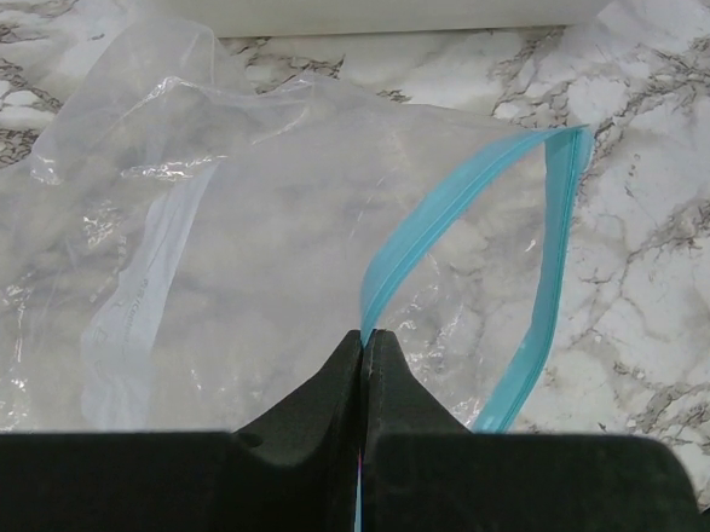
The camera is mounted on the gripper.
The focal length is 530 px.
In camera coordinates, the spot at [45, 97] has a depth of 34.1 cm.
Judging by eye, the spot at [9, 137] is 33.1 cm from the camera.
Relative to the spot at [191, 400], the spot at [644, 285] is further back by 8.6 cm.
